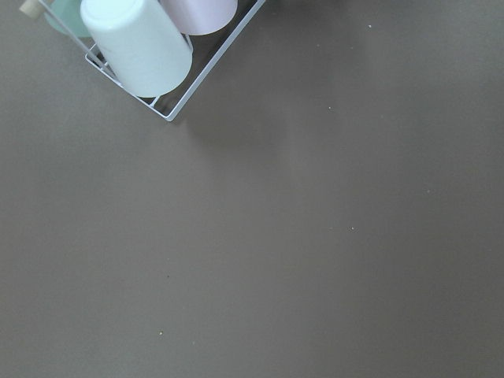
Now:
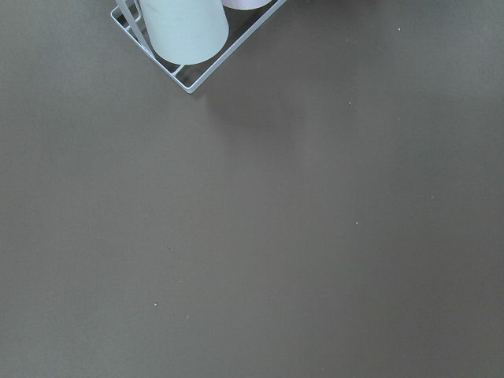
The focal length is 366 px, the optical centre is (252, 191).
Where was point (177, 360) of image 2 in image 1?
out of view
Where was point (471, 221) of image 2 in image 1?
[472, 211]
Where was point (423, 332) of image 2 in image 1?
[436, 333]
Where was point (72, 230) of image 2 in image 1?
[74, 269]
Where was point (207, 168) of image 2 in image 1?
[195, 192]
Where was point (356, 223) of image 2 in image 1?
[351, 228]
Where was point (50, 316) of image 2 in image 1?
[63, 355]
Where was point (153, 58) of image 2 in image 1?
[130, 93]
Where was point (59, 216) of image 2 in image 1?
[60, 257]
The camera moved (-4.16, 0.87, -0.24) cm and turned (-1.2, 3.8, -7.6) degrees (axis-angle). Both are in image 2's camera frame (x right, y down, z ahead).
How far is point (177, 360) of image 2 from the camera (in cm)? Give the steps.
In image 1: out of view, so can't triangulate
Depth ≈ 40.2 cm
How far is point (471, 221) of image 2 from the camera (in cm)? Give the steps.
In image 1: (472, 211)
Lens distortion: small
Corrected for the turn = (472, 211) rotated by (1.2, -3.8, 7.6) degrees = (436, 229)
Shift in x = 436 − 471 = -35 px
Pixels from centre = 436 − 252 = 184 px
Depth = (focal length × move right − pixels from centre × move ahead) ÷ shift = (366 × (-4.16) − 184 × (-0.24)) ÷ (-35) = (-1522.56 − (-44.16)) ÷ (-35) = -1478.4 ÷ (-35) = 42.2 cm
